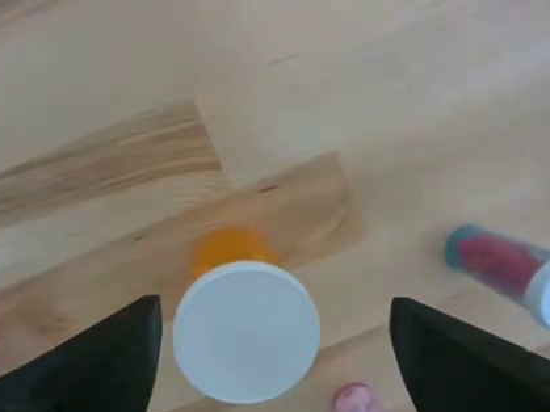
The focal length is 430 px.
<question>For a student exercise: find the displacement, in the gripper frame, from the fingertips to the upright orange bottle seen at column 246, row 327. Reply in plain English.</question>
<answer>From the current fingertip position, the upright orange bottle seen at column 246, row 327 is reached by moving 8 millimeters to the left, 11 millimeters down and 11 millimeters forward.</answer>
